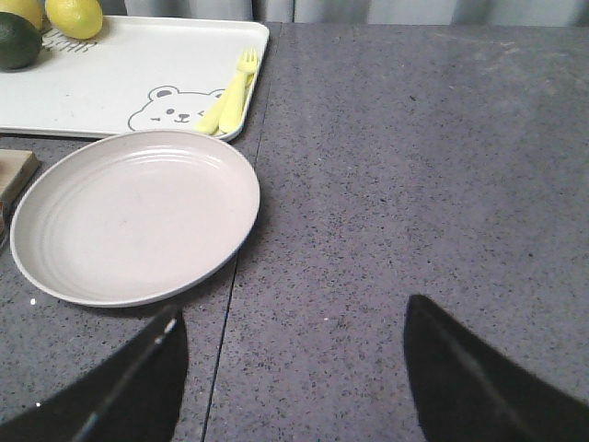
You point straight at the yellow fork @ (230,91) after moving 8 cm to the left and 2 cm up.
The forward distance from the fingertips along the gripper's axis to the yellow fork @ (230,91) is 44 cm.
